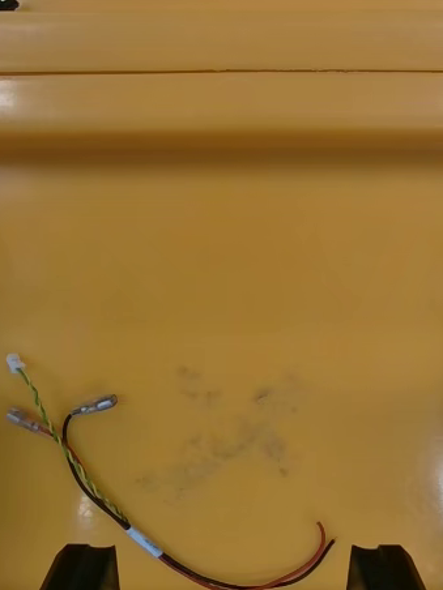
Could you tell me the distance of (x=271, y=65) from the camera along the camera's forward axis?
0.142 metres

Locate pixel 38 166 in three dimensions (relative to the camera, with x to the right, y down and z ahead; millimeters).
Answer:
(-75, -53, 214)

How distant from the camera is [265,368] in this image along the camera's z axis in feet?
0.772

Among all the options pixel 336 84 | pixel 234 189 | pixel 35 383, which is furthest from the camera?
pixel 35 383

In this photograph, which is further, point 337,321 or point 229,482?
point 229,482

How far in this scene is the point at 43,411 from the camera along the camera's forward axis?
244 mm

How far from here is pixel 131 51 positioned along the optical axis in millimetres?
142

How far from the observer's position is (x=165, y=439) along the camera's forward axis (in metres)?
0.246

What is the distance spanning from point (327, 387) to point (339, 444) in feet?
0.103

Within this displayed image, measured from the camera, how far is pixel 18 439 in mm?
248

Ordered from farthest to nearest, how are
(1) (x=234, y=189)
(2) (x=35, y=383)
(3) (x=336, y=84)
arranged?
(2) (x=35, y=383) > (1) (x=234, y=189) > (3) (x=336, y=84)

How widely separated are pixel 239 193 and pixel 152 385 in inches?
3.77

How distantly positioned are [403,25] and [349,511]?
0.217 m

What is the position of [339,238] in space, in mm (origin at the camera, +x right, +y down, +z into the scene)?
(50, -24, 219)

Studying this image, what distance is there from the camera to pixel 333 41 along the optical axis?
13.9 centimetres

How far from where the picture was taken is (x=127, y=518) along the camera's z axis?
259 mm

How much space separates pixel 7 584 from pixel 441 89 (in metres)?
0.305

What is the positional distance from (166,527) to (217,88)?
21.3 cm

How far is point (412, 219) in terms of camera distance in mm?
216

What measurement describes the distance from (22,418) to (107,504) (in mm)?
61

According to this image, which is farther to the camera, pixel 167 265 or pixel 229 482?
pixel 229 482

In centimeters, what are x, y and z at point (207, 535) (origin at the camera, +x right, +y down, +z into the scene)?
(-0.7, 12.4, 26.1)

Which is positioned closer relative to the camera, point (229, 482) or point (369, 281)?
point (369, 281)
